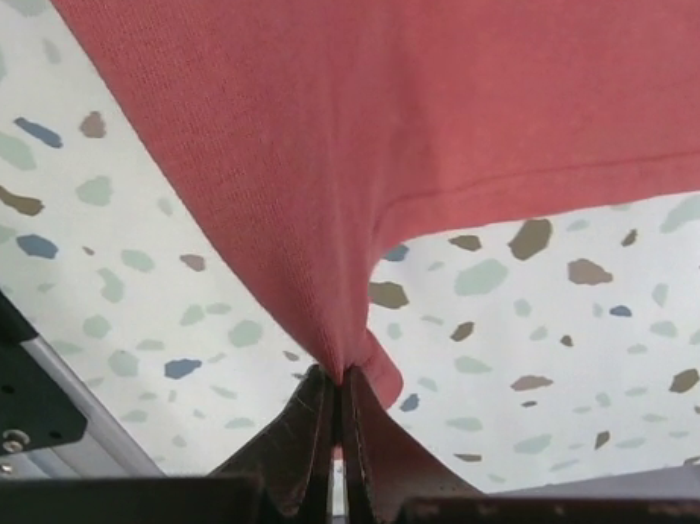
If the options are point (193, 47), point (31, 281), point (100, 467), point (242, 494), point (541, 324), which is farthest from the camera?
point (100, 467)

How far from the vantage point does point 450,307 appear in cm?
27.1

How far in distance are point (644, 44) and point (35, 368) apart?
292 mm

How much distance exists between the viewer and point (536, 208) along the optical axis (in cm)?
23.4

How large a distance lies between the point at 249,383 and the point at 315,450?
22.3 cm

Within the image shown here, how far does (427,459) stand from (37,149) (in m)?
0.19

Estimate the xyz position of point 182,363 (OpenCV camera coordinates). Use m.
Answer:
(-0.083, 0.051, 0.292)

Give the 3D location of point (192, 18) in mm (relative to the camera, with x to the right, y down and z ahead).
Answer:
(-31, -47, 120)

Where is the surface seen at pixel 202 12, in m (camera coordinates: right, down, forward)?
(-0.029, -0.049, 0.120)

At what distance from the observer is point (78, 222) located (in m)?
0.24

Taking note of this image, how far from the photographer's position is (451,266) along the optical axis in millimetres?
256

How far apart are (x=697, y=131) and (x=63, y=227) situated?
243 mm

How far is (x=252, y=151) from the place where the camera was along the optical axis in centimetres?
13.1

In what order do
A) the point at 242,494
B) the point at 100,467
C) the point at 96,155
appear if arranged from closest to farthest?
1. the point at 242,494
2. the point at 96,155
3. the point at 100,467

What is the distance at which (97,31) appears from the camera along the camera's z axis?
0.392 ft

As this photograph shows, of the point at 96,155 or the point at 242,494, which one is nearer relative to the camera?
the point at 242,494

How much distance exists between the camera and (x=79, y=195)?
0.23m

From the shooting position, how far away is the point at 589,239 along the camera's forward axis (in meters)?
0.25

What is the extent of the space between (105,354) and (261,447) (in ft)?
0.74

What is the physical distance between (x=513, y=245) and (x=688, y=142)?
7.2 cm

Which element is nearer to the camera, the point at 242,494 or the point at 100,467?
the point at 242,494

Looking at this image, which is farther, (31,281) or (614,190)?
(31,281)

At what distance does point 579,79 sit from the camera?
0.20 metres
